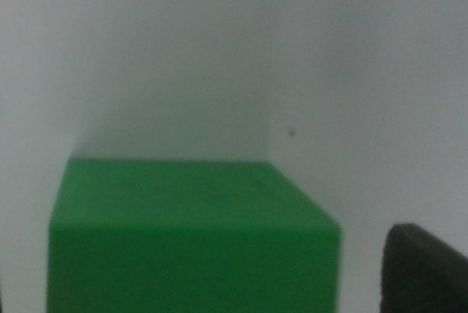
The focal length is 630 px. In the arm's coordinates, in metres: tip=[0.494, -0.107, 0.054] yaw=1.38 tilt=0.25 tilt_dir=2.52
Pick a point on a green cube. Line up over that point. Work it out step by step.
Green cube: pixel (193, 263)
Going straight down, the gripper lands at: (194, 271)
Offset right in the image ≈ -0.001 m
Offset up in the image ≈ 0.005 m
Image right, in the arm's axes = (cos(yaw), sin(yaw)) = (cos(1.38), sin(1.38)) = (0.190, 0.982)
Image up, in the arm's axes = (-sin(yaw), cos(yaw)) = (-0.982, 0.190)
Move = offset right × image right + offset up × image up = -0.001 × (0.190, 0.982) + 0.005 × (-0.982, 0.190) = (-0.005, 0.000) m
Goal = tip + move = (0.494, -0.107) + (-0.005, 0.000) = (0.489, -0.107) m
Distance to move = √((-0.005)² + 0.000²) = 0.005 m
Lined up before moving (within 0.02 m)? 0.005 < 0.02, so yes
